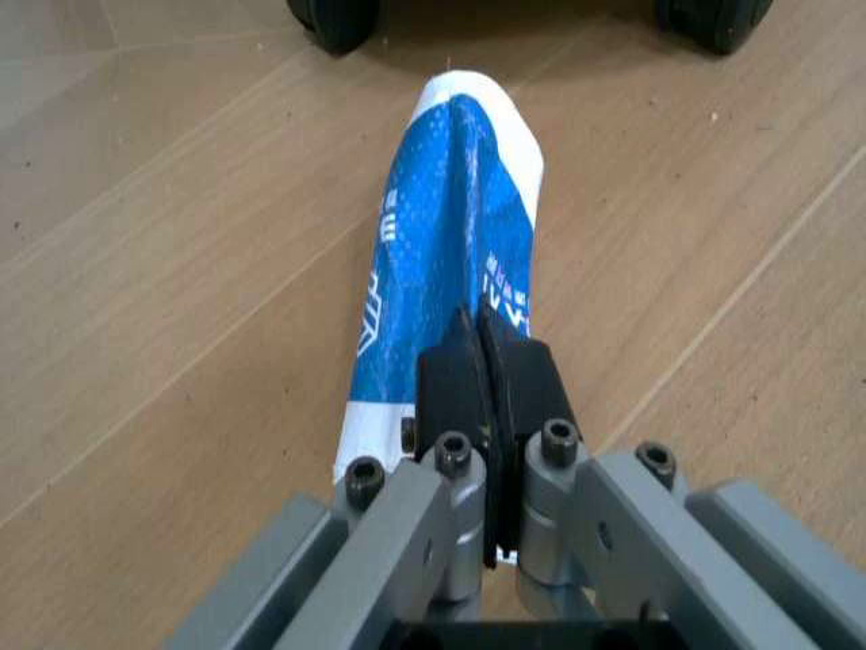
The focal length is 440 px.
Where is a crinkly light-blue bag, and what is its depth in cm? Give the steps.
Pixel: (464, 182)
Edges: (372, 269), (528, 296)
Apparent span = sqrt((528 - 372)^2 + (296 - 269)^2) = 158 px
Physical span: about 6.0 cm
Distance = focal length * physical span / apparent span = 440 * 6.0 / 158 = 16.7 cm
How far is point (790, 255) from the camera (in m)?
0.177
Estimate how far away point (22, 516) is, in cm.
19.2
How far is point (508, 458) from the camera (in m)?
0.097
